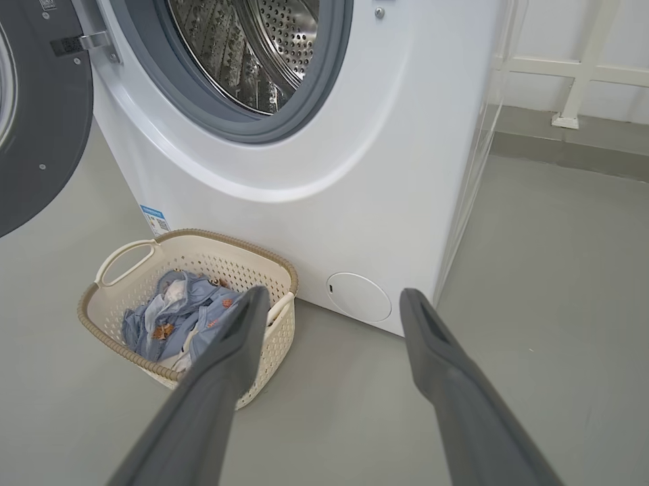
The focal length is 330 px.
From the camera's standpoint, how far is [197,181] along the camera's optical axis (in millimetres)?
518

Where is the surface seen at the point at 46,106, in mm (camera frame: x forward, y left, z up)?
(415, 352, 173)

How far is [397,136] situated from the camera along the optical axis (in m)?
0.322

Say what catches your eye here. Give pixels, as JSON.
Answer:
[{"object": "steel perforated drum", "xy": [243, 54]}]

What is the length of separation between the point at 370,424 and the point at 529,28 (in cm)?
106.3

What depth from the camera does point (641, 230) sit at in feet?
2.350

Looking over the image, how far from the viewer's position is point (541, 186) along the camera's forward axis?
867 millimetres

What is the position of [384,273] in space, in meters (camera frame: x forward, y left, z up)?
(0.449, -0.080, -0.040)

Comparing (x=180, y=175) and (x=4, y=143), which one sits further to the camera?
(x=180, y=175)

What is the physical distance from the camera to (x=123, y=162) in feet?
1.928

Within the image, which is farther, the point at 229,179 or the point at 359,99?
the point at 229,179

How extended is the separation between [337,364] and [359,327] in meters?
0.076

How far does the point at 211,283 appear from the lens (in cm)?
57.8

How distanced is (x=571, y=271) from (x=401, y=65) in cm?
57.1

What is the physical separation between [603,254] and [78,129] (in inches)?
37.06

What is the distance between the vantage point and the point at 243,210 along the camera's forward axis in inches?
20.01

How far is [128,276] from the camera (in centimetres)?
52.9

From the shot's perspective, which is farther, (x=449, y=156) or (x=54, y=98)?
(x=54, y=98)
